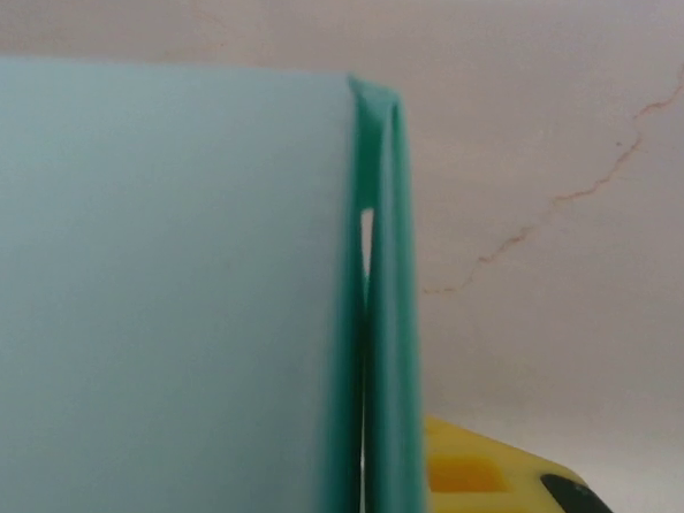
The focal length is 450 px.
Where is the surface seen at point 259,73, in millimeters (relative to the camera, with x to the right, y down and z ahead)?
(-25, -56, 138)

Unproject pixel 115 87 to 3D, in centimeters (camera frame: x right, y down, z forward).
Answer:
(-6.7, -5.0, 13.4)

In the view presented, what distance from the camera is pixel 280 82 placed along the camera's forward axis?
0.446ft

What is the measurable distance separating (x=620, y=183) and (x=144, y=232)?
5.25 inches

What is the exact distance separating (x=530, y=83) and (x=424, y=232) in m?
0.056

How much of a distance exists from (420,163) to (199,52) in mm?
76

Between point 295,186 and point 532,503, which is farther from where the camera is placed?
point 295,186

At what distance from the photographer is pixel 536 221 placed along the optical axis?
0.130m

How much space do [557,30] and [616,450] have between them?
12.4cm

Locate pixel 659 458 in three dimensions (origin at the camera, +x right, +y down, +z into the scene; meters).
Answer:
(0.088, 0.056, 0.122)

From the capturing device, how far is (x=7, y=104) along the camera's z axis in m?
0.135

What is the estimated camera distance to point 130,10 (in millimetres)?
142

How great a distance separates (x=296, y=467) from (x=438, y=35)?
127 millimetres

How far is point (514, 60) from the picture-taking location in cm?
13.6

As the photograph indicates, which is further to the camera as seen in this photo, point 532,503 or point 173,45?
point 173,45

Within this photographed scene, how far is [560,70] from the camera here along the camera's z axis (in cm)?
13.5

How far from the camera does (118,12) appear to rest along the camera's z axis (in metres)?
0.142

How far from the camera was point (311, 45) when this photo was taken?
0.455 ft

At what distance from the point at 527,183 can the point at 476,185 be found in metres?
0.015

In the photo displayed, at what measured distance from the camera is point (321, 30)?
13.9 centimetres

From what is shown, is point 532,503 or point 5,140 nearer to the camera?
point 532,503
